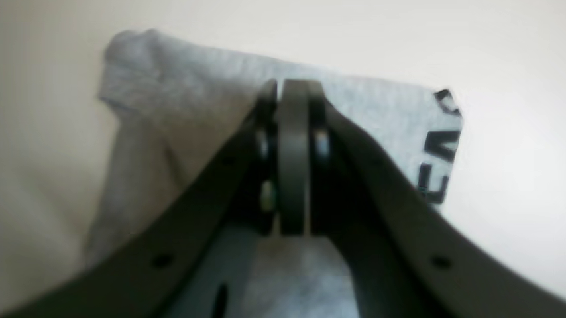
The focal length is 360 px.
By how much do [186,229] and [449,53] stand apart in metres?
0.188

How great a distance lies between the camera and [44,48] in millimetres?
280

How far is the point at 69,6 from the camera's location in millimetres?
272

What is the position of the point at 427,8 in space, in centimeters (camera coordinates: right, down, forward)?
(8.4, -8.7, 20.2)

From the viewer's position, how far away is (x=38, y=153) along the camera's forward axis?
281 millimetres

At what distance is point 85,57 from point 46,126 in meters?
0.061

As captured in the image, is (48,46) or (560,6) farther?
(48,46)

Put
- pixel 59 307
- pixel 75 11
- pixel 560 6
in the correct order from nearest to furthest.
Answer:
pixel 59 307 < pixel 560 6 < pixel 75 11

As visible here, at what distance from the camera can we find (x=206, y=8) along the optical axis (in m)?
0.239

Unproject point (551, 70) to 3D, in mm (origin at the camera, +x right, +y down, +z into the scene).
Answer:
(144, -47, 185)

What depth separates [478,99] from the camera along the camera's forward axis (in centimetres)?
19.6

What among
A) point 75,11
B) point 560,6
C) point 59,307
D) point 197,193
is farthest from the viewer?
point 75,11

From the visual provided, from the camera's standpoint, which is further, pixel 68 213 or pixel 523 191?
pixel 68 213

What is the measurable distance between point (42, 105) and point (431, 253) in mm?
309

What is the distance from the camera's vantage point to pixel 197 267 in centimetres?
5.9

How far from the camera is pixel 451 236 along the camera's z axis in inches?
2.49

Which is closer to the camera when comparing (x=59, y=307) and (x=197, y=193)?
(x=59, y=307)

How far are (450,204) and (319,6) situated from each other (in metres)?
0.140

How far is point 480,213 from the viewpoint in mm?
197

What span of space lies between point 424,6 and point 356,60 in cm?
5.0

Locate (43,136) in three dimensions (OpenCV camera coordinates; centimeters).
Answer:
(-17.9, -1.7, 28.0)

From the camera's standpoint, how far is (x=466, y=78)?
0.197 meters

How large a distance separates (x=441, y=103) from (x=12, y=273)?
12.77 inches
